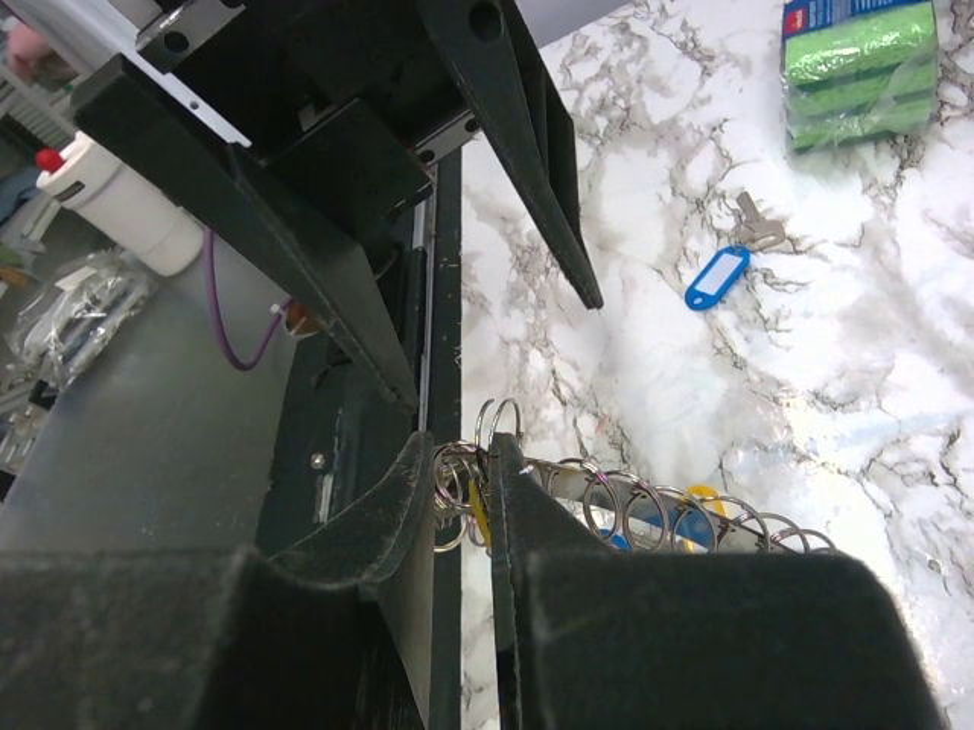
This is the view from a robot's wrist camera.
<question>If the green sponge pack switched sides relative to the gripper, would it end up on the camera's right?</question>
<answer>no</answer>
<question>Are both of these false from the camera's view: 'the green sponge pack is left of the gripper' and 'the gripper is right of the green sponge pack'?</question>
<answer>yes</answer>
